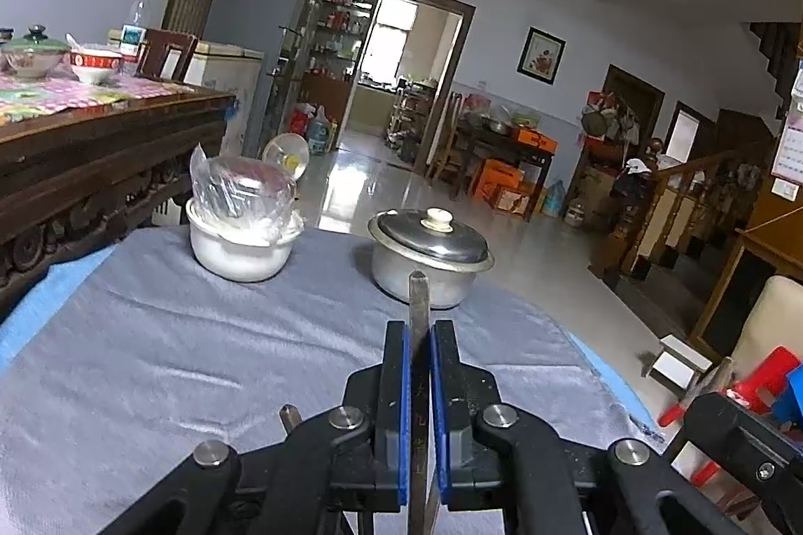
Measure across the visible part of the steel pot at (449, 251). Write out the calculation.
Physical size: about 19.7 cm
Edge pixels: (372, 261), (491, 255)
Size in the image = sqrt((491 - 372)^2 + (261 - 255)^2) = 119 px
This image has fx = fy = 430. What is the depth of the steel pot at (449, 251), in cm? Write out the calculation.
Depth = focal length * physical size / size in the image = 430 * 19.7 / 119 = 71.2 cm
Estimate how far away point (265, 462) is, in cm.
6.8
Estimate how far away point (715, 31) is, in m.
3.927
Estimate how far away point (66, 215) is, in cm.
43.1
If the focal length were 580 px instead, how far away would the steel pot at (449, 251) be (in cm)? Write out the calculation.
Depth = focal length * physical size / size in the image = 580 * 19.7 / 119 = 96.0 cm
